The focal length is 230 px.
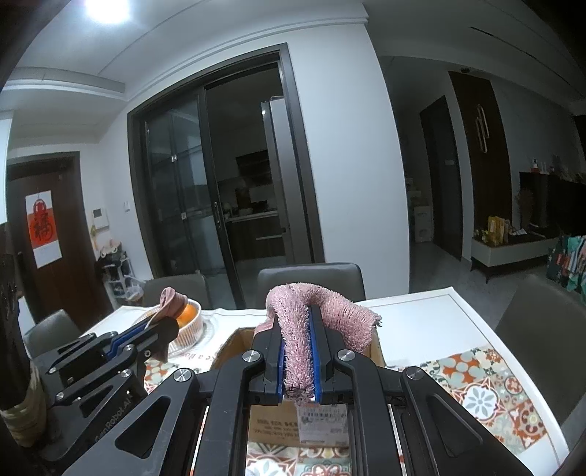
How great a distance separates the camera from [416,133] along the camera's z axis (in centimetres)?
276.2

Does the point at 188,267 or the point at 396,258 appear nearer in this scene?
the point at 396,258

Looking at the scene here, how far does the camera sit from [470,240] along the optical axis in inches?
78.42

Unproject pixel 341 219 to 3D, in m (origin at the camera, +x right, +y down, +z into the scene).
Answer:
(0.285, -0.205, 1.387)

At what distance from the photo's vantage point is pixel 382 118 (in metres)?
1.150

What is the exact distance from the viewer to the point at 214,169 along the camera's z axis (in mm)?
1506

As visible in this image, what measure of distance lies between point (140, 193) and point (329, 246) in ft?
5.437

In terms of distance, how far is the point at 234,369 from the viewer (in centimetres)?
6.9

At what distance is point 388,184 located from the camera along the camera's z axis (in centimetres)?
127.3

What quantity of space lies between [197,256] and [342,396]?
191.0cm

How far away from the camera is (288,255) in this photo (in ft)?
5.829

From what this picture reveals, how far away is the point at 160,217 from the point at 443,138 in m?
3.312

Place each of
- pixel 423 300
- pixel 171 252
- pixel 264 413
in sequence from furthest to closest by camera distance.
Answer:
1. pixel 171 252
2. pixel 423 300
3. pixel 264 413

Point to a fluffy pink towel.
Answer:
(329, 311)

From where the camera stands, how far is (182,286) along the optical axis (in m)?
0.816

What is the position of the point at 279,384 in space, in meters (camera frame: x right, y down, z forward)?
(-0.006, 0.046, 0.069)

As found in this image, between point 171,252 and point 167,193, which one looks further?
point 171,252

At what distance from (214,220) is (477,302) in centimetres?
230.8
